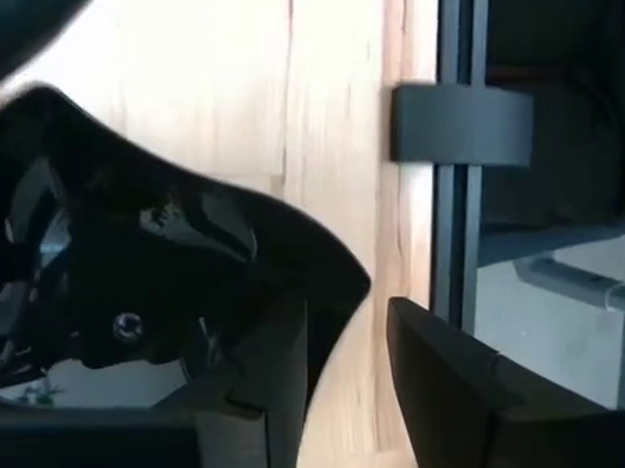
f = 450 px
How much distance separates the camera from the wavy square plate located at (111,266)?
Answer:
I'd say 12.0 cm.
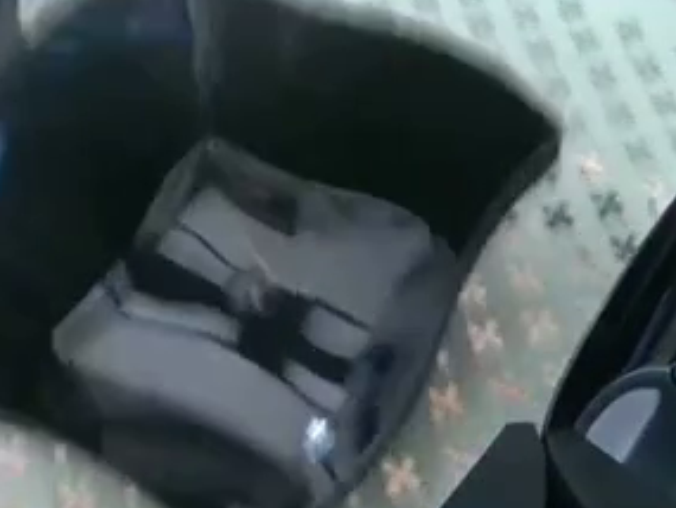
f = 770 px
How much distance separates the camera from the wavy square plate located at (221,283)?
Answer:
I'd say 15.0 cm.
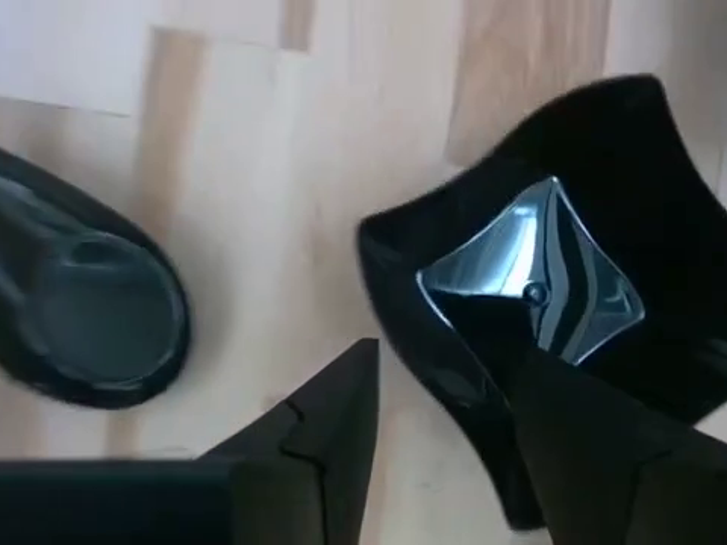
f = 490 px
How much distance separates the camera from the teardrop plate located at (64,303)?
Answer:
I'd say 13.1 cm.
